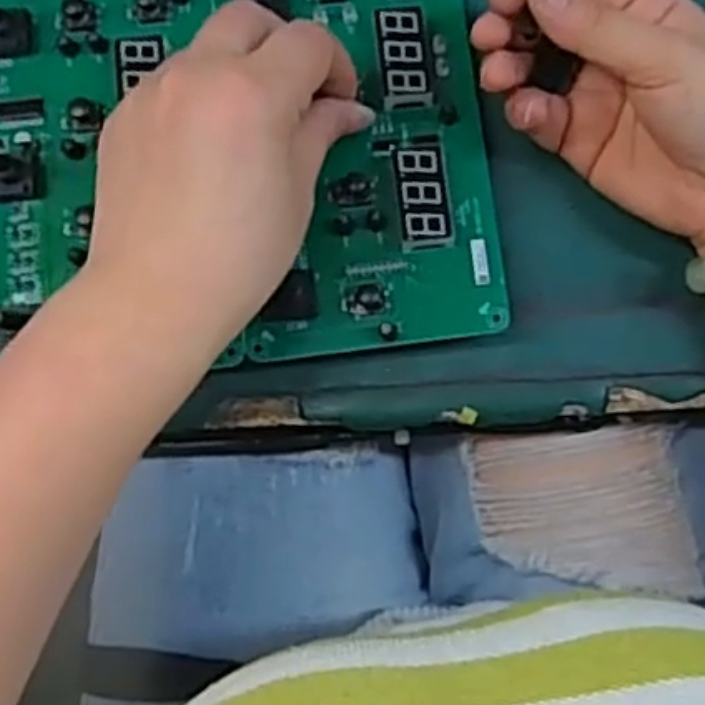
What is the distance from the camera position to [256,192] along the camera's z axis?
0.329 meters

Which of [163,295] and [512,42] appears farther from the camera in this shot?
[512,42]

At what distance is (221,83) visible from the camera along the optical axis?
0.329 metres

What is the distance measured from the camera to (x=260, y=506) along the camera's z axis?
0.472 metres

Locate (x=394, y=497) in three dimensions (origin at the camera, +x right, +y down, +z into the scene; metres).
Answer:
(0.023, 0.073, 0.514)

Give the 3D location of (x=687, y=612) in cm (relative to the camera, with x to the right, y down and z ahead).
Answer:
(9.4, 7.3, 27.8)

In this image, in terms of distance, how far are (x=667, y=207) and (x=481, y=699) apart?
20.6 cm

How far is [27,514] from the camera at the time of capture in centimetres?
31.7

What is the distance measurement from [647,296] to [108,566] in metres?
0.292

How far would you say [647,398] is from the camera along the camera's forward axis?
1.349 ft

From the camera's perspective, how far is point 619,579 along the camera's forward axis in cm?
46.7

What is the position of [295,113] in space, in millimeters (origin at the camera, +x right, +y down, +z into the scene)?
(-18, -78, 335)

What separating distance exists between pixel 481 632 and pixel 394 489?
0.761ft

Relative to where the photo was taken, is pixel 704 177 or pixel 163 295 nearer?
pixel 163 295

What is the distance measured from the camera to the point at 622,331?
1.329 feet

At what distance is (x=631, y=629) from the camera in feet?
0.883

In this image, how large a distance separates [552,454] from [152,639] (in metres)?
0.205

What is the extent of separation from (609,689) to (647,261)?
200mm

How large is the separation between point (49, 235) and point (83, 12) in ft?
0.302

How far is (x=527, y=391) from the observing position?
1.347ft
